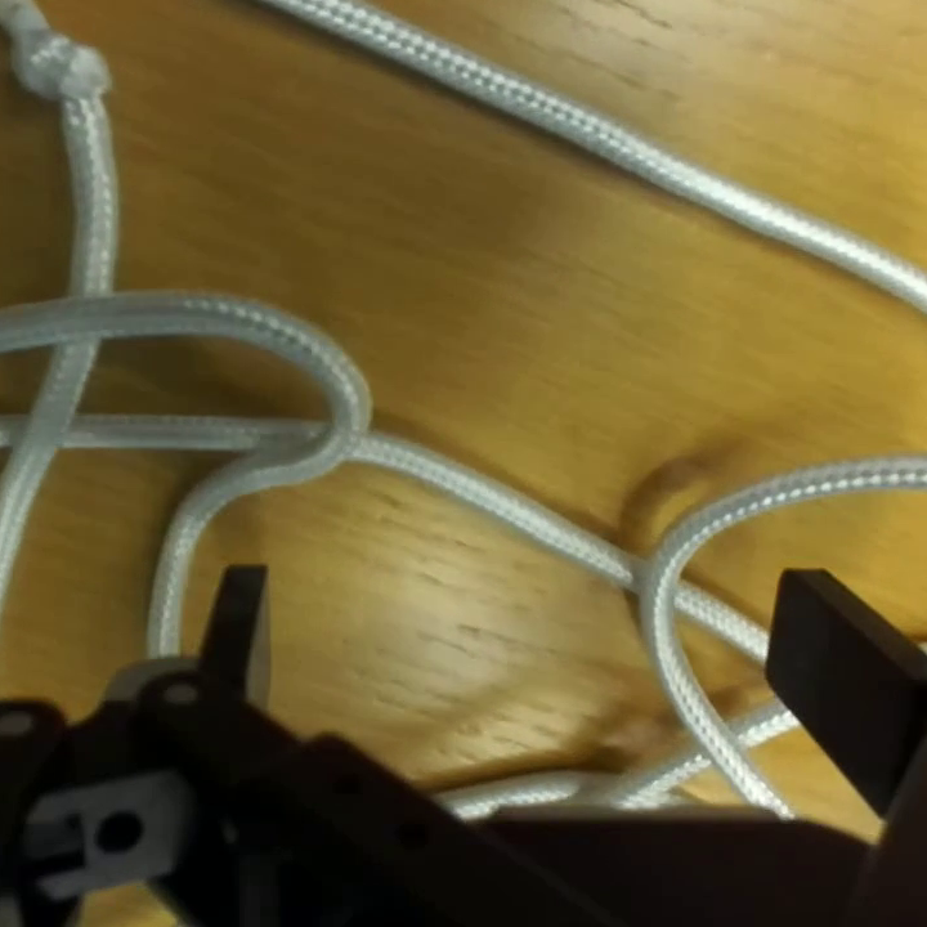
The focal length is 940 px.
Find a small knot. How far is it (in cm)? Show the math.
Position in the image: (59, 66)
Endpoints: (14, 50), (106, 88)
Size in the image = sqrt((106 - 14)**2 + (88 - 50)**2) = 100 px
Actual size ~ 1.5 cm
Distance = focal length * actual size / size in the image = 940 * 1.5 / 100 = 14.1 cm
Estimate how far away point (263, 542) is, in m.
0.177
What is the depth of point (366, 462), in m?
0.172
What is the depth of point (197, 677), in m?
0.117
